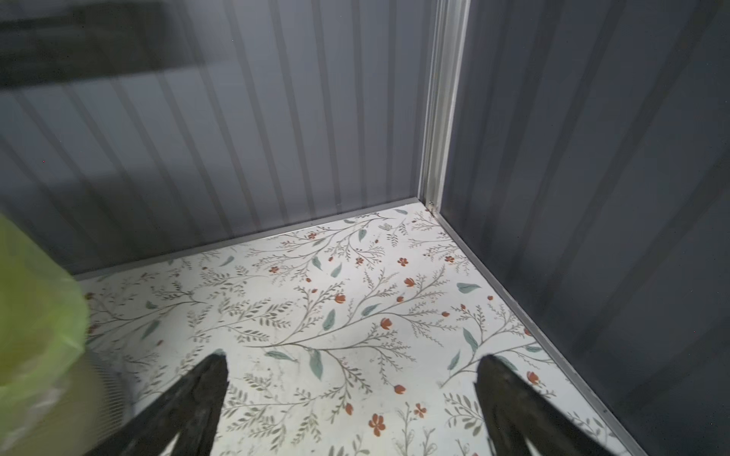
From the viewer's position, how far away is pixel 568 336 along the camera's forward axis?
330mm

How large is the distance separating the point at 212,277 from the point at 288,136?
0.252 meters

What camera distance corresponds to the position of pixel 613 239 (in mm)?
259

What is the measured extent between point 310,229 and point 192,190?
0.212 m

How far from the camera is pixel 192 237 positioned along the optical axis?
0.491m

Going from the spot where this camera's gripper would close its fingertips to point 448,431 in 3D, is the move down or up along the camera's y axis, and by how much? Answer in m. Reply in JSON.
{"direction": "down", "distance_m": 0.139}

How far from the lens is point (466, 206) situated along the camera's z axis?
491 mm

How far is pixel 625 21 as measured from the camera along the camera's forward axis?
8.57 inches

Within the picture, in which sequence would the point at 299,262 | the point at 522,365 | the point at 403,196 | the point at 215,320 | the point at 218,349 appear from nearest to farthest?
1. the point at 522,365
2. the point at 218,349
3. the point at 215,320
4. the point at 299,262
5. the point at 403,196

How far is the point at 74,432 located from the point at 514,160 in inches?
21.35

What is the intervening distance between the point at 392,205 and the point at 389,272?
18.3 centimetres

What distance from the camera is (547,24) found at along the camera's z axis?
0.281 meters

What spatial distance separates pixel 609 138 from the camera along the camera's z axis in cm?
24.6

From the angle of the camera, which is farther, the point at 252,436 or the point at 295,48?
the point at 295,48

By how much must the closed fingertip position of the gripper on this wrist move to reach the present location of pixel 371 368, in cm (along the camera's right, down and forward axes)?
(2.0, 10.7, 20.5)

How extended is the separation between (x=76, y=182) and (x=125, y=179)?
6.6cm

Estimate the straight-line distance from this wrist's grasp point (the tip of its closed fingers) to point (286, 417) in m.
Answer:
0.233

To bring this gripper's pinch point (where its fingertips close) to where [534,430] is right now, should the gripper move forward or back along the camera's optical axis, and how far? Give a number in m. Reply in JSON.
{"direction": "back", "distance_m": 0.029}

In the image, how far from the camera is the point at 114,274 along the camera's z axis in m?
0.444

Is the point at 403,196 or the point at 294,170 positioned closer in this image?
the point at 294,170

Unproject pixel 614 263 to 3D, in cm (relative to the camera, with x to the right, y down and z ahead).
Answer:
(26.8, 3.8, 26.2)

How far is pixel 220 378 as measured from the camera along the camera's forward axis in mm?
93

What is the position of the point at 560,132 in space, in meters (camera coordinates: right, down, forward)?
(0.235, -0.097, 0.290)

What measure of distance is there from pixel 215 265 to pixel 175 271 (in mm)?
66

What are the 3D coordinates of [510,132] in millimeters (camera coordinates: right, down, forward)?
(220, -121, 360)

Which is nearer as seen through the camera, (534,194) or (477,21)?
(534,194)

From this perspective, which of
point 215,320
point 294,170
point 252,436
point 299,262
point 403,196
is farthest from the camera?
point 403,196
